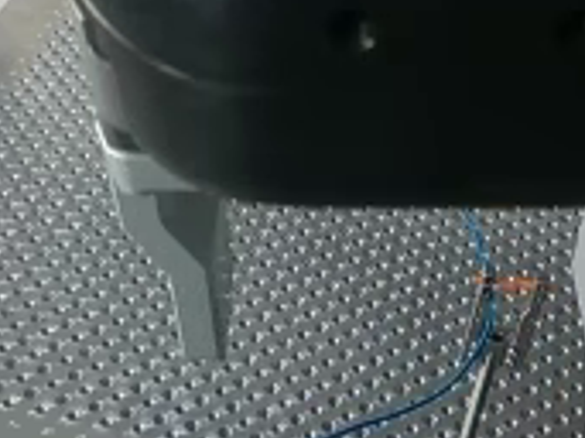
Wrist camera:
Q1. Distance to pixel (531,248) exceeds distance to the post at (470,426) by how much? Give it in centimetres.
A1. by 19.6 cm

Q2. Looking at this photo, what's the depth of pixel (309,302)? Give it in centimetres.
A2. The camera is 70.1 cm from pixel (309,302).

Q3. depth of pixel (254,419)
Give it in centimetres.
A3. 62.3 cm or so.

Q4. Can you tell how far pixel (73,94) is from the camera? Give it in centimetres.
A4. Around 87.0 cm.

Q5. How far is pixel (531,408) from where the picture was taken? Give it in centimetres.
A5. It's about 64.2 cm away.

Q6. Calculate the distance from pixel (309,302) to the post at (470,426). Give it in centimetres.
A6. 17.4 cm

Q7. If I'm looking through this camera, how far away is pixel (412,398)? Give it in centimetres.
A7. That's 64.3 cm.

Q8. Camera distance of pixel (521,374)? Give it in centimetres.
A8. Looks like 66.3 cm.

